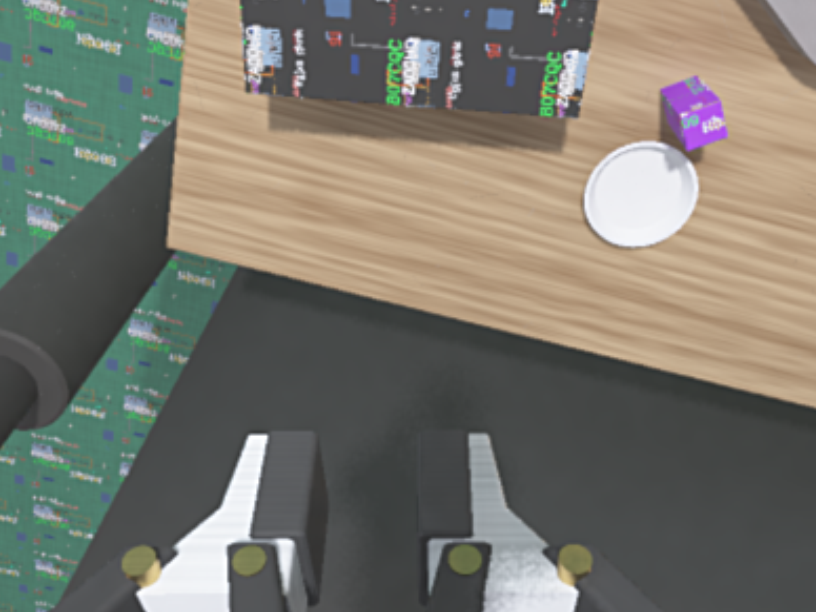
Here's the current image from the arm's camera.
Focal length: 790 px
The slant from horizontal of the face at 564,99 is 0°.
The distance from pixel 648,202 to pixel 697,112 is 3 inches.
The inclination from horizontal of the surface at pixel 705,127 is 0°.
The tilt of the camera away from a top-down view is 30°.
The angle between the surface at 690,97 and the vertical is 0°.
